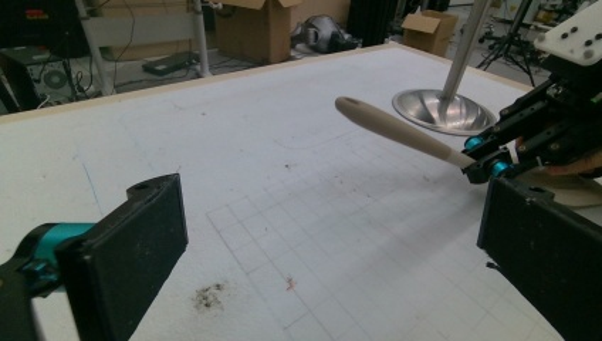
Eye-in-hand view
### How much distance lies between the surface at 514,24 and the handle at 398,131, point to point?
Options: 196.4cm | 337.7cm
337.7cm

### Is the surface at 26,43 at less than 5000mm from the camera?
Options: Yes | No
Yes

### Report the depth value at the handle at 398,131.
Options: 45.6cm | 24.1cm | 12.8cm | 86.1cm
24.1cm

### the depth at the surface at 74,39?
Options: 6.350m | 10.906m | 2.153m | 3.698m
2.153m

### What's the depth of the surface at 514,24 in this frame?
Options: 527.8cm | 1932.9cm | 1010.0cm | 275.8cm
275.8cm

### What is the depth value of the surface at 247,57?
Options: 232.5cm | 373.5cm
232.5cm

